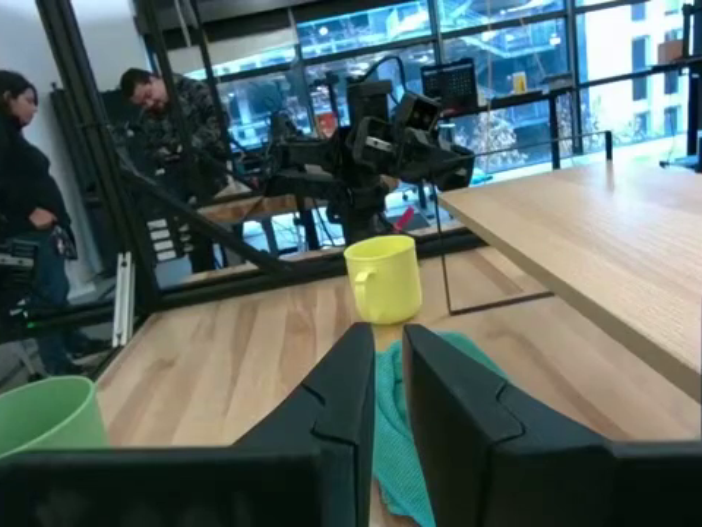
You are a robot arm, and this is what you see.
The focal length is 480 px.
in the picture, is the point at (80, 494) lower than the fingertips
Yes.
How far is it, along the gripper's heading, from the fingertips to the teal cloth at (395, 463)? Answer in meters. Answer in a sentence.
The approach-axis offset between the TCP and the teal cloth at (395, 463) is 0.151 meters.
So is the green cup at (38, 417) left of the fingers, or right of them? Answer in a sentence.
Horizontally, the green cup at (38, 417) is offset from the gripper to the left.
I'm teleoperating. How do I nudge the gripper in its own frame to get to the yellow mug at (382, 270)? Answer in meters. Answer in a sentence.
Using the gripper's own axes, the move from the fingertips to the yellow mug at (382, 270) is 0.022 meters right, 0.145 meters down and 0.409 meters forward.
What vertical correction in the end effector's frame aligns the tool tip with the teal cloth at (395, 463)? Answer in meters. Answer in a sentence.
The up/down move of the end effector in its own frame that lines it up with the teal cloth at (395, 463) is 0.179 meters down.
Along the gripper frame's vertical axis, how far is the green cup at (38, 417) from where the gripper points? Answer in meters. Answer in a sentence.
The TCP, moving up or down in gripper coordinates to center on the green cup at (38, 417), needs to go 0.140 meters down.
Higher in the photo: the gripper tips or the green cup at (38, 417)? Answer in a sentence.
The gripper tips are higher in the photo.
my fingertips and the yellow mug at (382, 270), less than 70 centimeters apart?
yes
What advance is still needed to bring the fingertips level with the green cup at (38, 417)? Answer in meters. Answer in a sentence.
Moving straight along its axis, the tool tip reaches the level of the green cup at (38, 417) after 0.146 meters.
